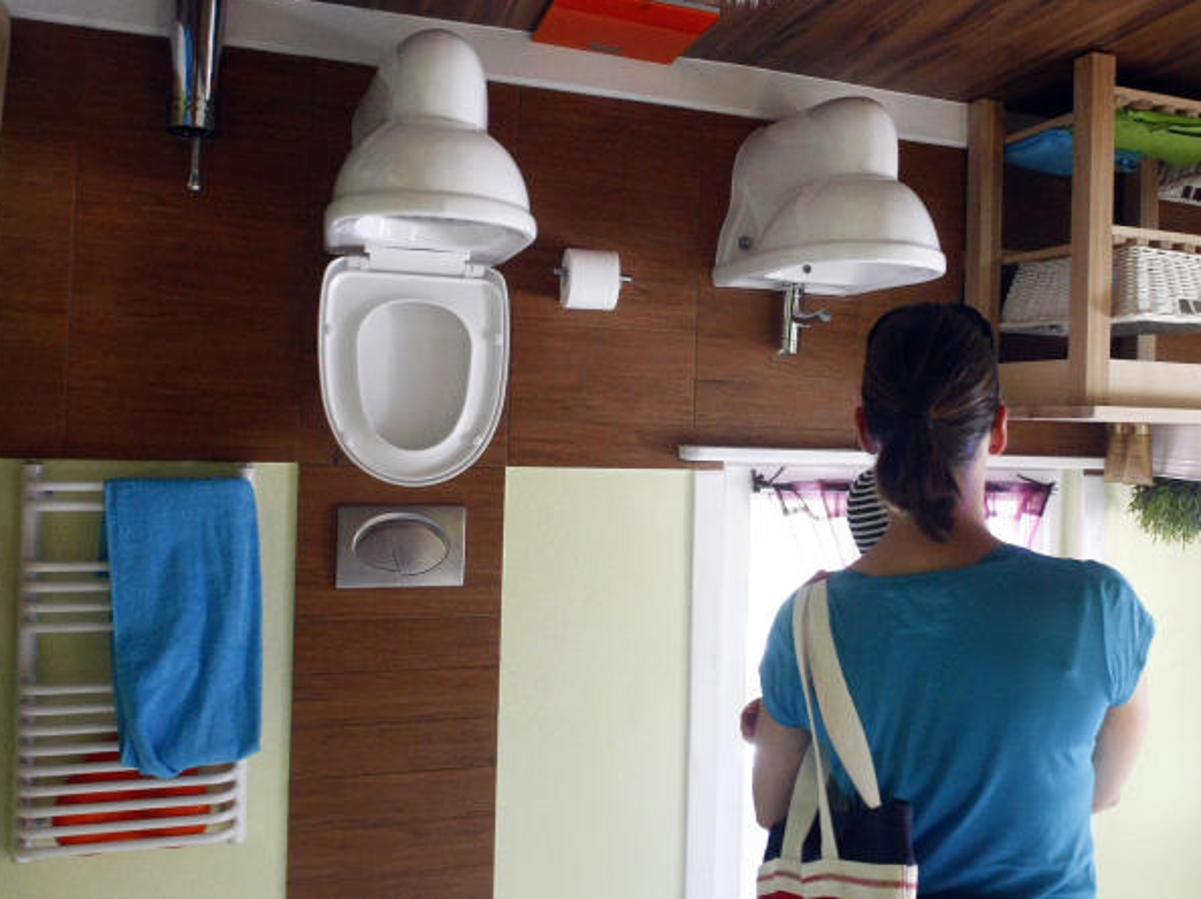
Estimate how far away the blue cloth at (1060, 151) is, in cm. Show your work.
Edge pixels: (1003, 156), (1140, 157)
True size ≈ 30.0 cm
Apparent size = sqrt((1140 - 1003)^2 + (157 - 156)^2) = 137 px
Focal length ≈ 1100 px
Distance from the camera = focal length * true size / apparent size = 1100 * 30.0 / 137 = 240.9 cm
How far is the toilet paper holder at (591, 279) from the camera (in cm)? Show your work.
Edge pixels: (559, 279), (624, 279)
True size ≈ 12.2 cm
Apparent size = 624 - 559 = 65 px
Distance from the camera = focal length * true size / apparent size = 1100 * 12.2 / 65 = 206.5 cm
